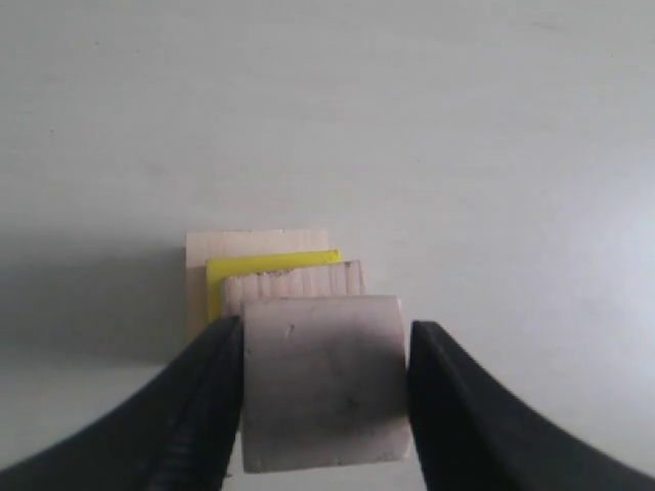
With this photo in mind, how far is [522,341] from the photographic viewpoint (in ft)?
1.324

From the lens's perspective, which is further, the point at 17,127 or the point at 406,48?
the point at 406,48

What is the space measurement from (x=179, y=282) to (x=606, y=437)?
1.169 ft

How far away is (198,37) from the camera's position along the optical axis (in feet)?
1.232

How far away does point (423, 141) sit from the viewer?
409mm

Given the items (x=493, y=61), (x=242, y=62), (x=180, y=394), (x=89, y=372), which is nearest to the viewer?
(x=180, y=394)

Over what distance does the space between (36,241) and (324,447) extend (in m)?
0.294

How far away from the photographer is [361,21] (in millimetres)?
412

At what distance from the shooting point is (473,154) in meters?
0.418

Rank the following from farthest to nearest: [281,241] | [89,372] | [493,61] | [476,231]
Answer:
[493,61]
[476,231]
[89,372]
[281,241]

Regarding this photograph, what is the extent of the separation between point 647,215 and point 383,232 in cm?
25.0

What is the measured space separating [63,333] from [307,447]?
1.010ft

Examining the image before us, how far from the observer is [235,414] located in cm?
10.7

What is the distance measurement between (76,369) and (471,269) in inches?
11.45

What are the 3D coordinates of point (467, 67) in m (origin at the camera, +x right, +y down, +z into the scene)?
(0.120, -0.132, 0.430)

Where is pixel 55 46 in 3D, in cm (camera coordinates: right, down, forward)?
(-18.5, -12.1, 35.0)

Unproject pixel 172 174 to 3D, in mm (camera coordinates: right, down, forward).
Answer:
(-108, -34, 356)

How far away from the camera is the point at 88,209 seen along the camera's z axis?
1.112ft

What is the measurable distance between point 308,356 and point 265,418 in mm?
22

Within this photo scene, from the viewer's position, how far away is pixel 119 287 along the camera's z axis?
13.24 inches

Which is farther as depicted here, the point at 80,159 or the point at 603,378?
the point at 603,378

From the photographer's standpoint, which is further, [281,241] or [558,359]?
[558,359]

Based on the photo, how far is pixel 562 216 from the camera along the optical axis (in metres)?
0.431
